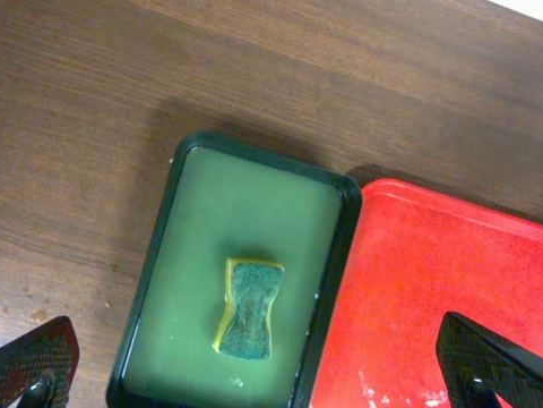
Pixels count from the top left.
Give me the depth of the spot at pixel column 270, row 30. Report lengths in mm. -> 405 mm.
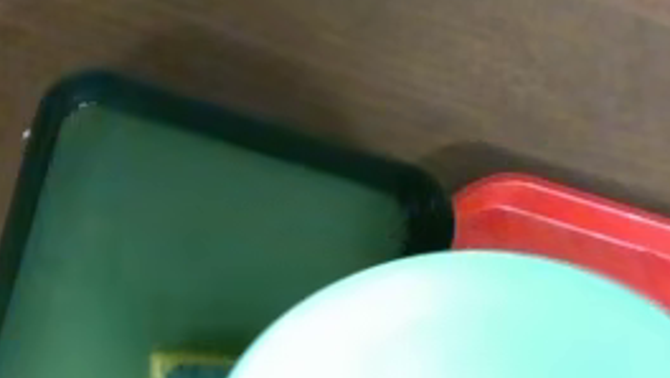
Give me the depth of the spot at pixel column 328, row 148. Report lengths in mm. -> 381 mm.
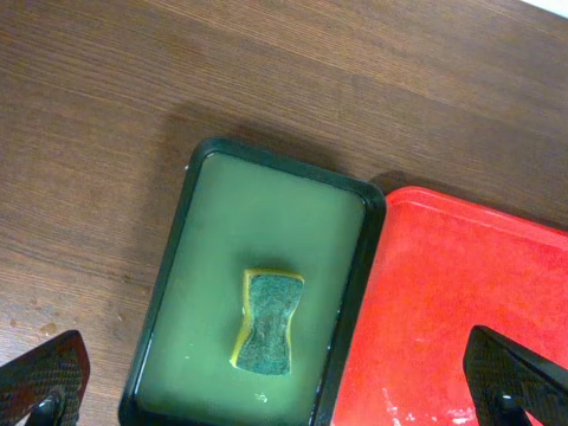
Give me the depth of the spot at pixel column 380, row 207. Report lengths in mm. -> 371 mm.
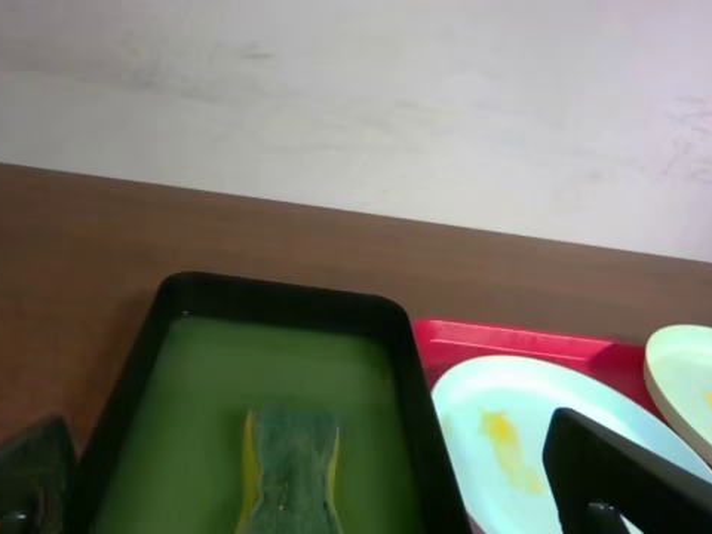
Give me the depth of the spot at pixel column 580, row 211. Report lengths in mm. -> 679 mm.
